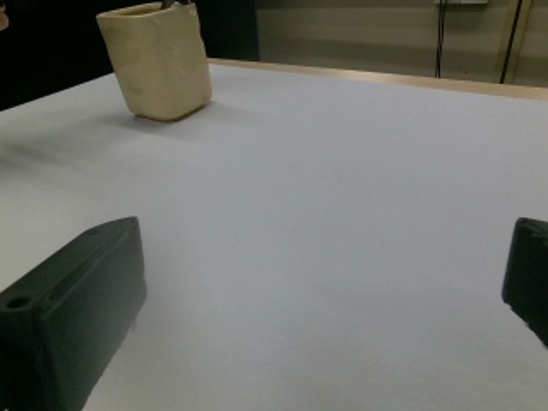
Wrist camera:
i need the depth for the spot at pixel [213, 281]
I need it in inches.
8.2 inches

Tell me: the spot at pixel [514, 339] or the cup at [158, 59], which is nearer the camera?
the spot at pixel [514, 339]

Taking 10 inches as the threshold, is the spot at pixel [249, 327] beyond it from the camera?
no

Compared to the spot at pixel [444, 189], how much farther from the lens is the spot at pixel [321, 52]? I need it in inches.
53.2 inches

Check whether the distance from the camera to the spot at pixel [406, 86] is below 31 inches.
yes

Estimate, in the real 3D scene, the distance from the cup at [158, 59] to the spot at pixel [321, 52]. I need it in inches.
54.0 inches

